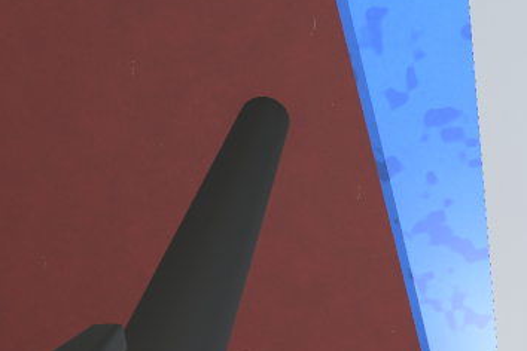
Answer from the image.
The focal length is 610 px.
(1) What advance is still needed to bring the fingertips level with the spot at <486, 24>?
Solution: 1 centimeter
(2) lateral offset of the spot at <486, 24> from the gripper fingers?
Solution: 2 centimeters right
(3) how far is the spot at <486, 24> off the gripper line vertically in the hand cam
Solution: 6 centimeters up
